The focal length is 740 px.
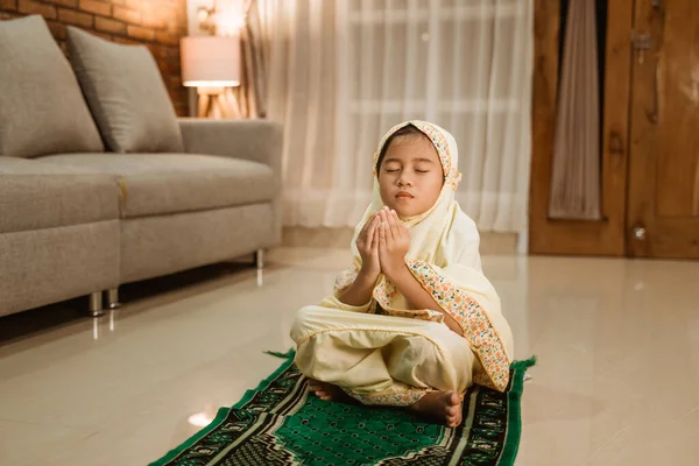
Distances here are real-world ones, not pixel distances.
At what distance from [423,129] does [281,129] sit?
7.06 feet

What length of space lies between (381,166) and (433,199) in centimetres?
14

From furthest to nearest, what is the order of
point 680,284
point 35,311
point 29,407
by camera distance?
point 680,284 → point 35,311 → point 29,407

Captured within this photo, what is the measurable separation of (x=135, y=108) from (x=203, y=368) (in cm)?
179

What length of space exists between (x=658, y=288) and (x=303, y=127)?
87.6 inches

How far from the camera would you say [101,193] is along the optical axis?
2.42 metres

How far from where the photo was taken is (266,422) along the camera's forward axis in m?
1.43

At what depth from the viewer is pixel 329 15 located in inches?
170

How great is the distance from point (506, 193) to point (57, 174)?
2520mm

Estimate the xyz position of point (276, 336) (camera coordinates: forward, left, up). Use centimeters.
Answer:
(226, 22, -31)

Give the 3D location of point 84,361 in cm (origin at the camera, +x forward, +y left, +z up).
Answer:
(197, 70, -34)

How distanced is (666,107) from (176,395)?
3167 millimetres

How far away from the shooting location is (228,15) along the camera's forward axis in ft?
14.5

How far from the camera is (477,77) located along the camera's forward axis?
4105mm

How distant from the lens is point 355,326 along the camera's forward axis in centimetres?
150

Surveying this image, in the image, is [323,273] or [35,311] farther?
[323,273]

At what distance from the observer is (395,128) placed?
161 centimetres

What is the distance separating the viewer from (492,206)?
161 inches

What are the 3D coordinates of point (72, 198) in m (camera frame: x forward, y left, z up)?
(2.28, 0.85, 0.11)

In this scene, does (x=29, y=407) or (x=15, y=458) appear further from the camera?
(x=29, y=407)

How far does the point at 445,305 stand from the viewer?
1.50 meters

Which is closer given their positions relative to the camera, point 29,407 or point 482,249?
point 29,407

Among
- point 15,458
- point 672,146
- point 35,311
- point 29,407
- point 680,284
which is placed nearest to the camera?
point 15,458
